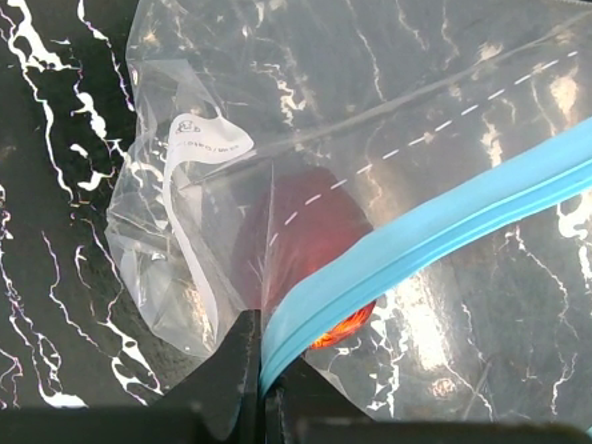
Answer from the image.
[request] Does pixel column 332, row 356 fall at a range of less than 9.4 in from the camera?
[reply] No.
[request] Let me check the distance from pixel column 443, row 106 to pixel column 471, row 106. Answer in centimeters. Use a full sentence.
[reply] From pixel column 443, row 106 to pixel column 471, row 106 it is 1.6 cm.
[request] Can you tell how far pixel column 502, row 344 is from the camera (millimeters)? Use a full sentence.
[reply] The range from the camera to pixel column 502, row 344 is 329 mm.
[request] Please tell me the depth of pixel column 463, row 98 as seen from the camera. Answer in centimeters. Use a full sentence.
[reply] Pixel column 463, row 98 sits 30.3 cm from the camera.
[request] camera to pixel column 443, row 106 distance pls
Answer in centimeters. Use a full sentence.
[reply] Pixel column 443, row 106 has a depth from the camera of 30.3 cm.
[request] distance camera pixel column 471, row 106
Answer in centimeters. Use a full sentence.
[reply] The z-distance from the camera to pixel column 471, row 106 is 30.4 cm.
